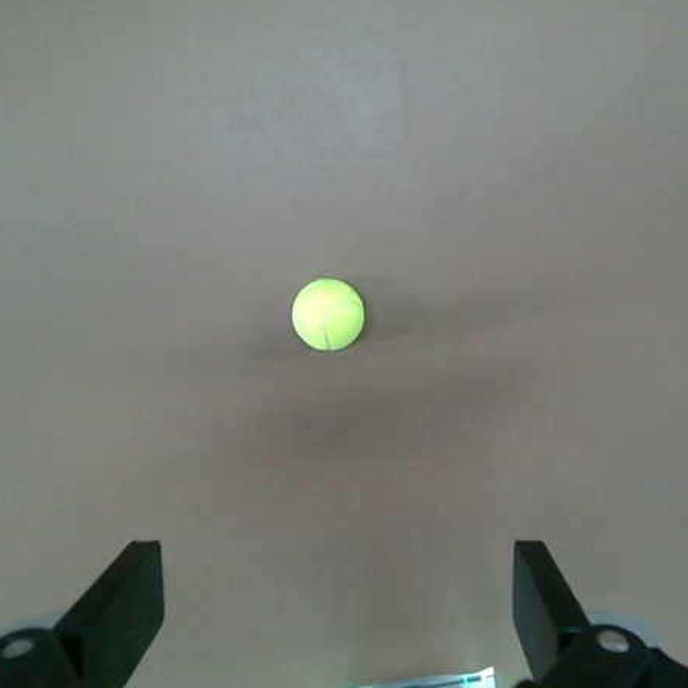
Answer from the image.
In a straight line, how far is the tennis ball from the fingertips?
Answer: around 37.3 cm
